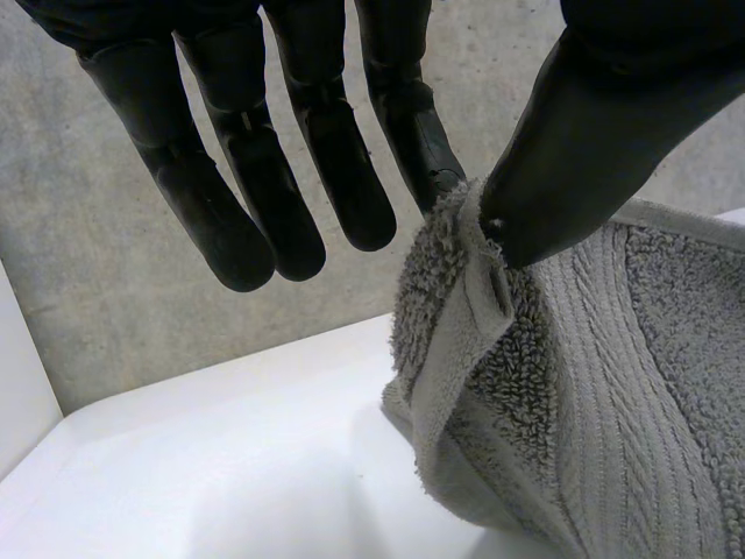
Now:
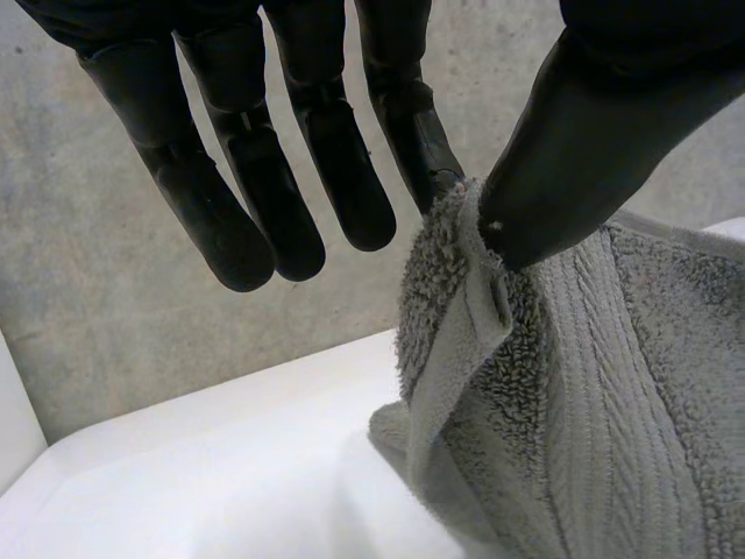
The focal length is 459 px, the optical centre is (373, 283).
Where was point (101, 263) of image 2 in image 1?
[116, 237]
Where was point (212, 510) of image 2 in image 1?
[227, 476]
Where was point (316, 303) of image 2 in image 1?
[328, 281]
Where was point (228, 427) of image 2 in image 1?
[241, 400]
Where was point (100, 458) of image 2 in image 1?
[115, 428]
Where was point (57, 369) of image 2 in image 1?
[72, 342]
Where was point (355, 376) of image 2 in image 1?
[368, 353]
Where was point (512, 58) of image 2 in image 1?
[532, 35]
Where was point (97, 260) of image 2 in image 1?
[111, 234]
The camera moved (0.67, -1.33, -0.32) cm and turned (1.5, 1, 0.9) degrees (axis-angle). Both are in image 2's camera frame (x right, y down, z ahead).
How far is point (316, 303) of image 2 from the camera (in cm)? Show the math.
Same point in image 1: (328, 281)
Lens distortion: small
With the camera's turn undone = (328, 281) rotated by (-1.5, -1, -0.9) degrees = (320, 294)
Parallax in y = 294 - 303 = -9 px, too small to triangulate
Estimated depth ~ 66.9 cm
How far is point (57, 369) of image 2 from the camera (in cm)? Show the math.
Same point in image 1: (72, 342)
Lens distortion: small
With the camera's turn undone = (72, 342) rotated by (-1.5, -1, -0.9) degrees = (60, 360)
Parallax in y = 360 - 369 = -9 px, too small to triangulate
Estimated depth ~ 58.7 cm
